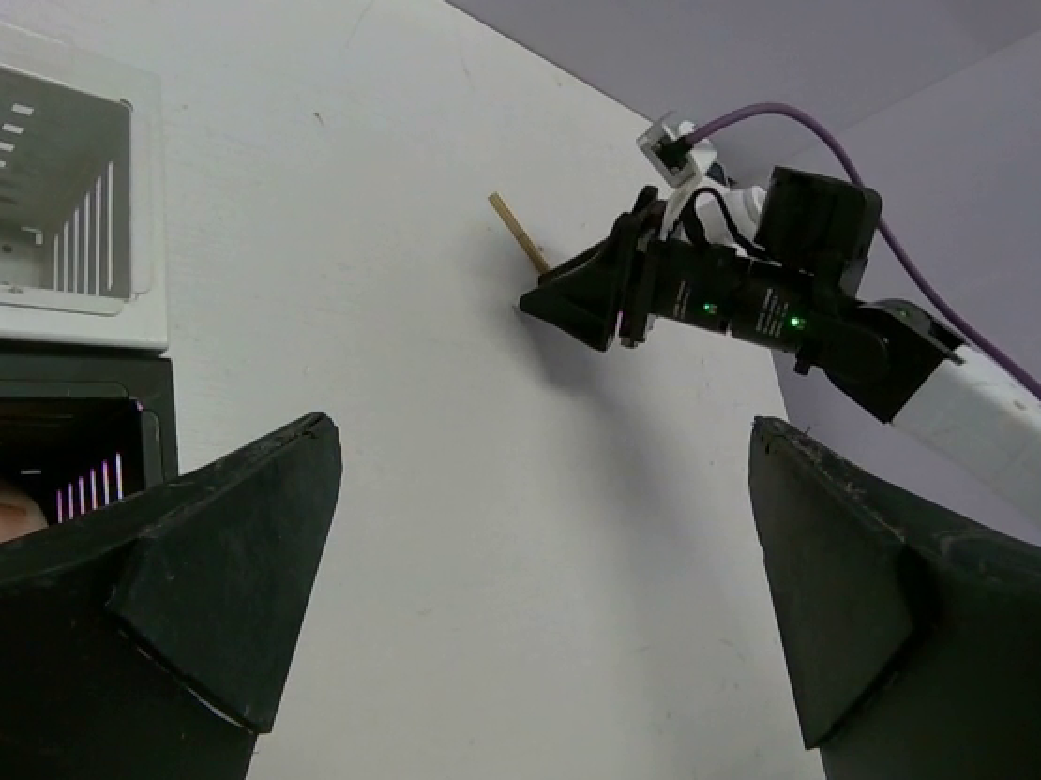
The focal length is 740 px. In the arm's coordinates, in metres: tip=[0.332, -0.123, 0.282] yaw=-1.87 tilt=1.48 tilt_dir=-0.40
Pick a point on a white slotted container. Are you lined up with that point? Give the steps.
White slotted container: pixel (57, 209)
Going straight down, the gripper lands at: (81, 612)
Offset right in the picture: about -0.075 m
Offset up in the picture: about 0.137 m
Picture right, in the arm's axes = (cos(yaw), sin(yaw)) = (cos(-1.87), sin(-1.87)) = (-0.295, -0.956)
Picture up, in the arm's axes = (-sin(yaw), cos(yaw)) = (0.956, -0.295)
Move = offset right * picture right + offset up * picture up = -0.075 * (-0.295, -0.956) + 0.137 * (0.956, -0.295) = (0.153, 0.031) m
Target = tip + move = (0.332, -0.123) + (0.153, 0.031) = (0.485, -0.092) m
Length of the move = sqrt(0.153^2 + 0.031^2) = 0.156 m
Lined up (within 0.02 m)? 0.156 >= 0.02, so no
